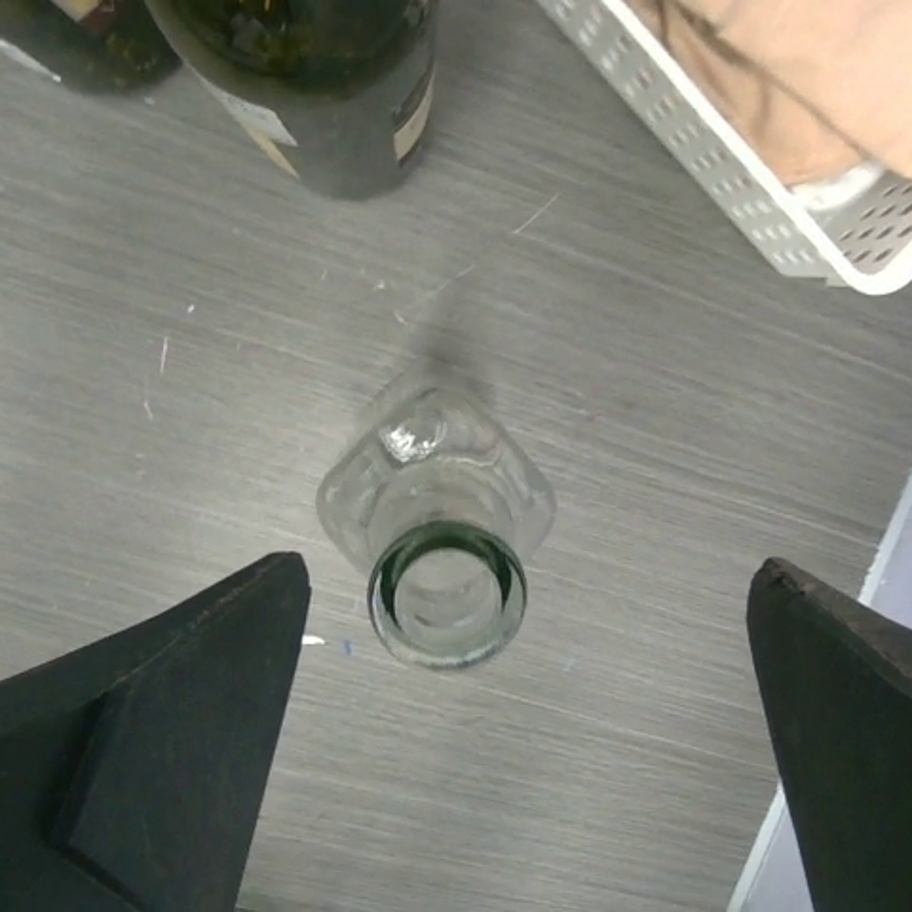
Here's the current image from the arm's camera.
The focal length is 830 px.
Could the gripper sweep through the whole right half of the photo and hit the part of the brown cloth located at (846, 80)?
A. yes
B. no
A

Would taping a card over the right half of the image leave the brown cloth located at (846, 80) mostly uncovered?
A. yes
B. no
B

